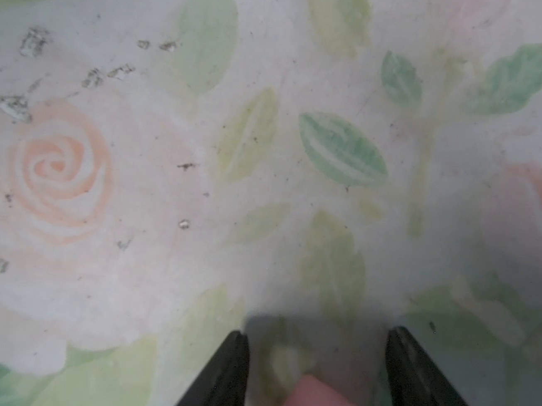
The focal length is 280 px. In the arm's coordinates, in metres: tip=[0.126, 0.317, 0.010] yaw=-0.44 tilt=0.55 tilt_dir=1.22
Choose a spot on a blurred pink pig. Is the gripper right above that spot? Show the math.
Blurred pink pig: at (317, 399)
Where the gripper would land: (310, 337)
Error right in the picture ≈ 0.003 m
Error up in the picture ≈ -0.020 m
Picture right, in the arm's axes = (cos(yaw), sin(yaw)) = (cos(-0.44), sin(-0.44)) = (0.905, -0.426)
Picture up, in the arm's axes = (-sin(yaw), cos(yaw)) = (0.426, 0.905)
Move = error right × picture right + error up × picture up = 0.003 × (0.905, -0.426) + (-0.020) × (0.426, 0.905) = (-0.006, -0.019) m
Goal = tip + move = (0.126, 0.317) + (-0.006, -0.019) = (0.120, 0.298) m
Distance to move = √((-0.006)² + (-0.019)²) = 0.01992 m
Lined up (within 0.02 m)? 0.01992 < 0.02, so yes
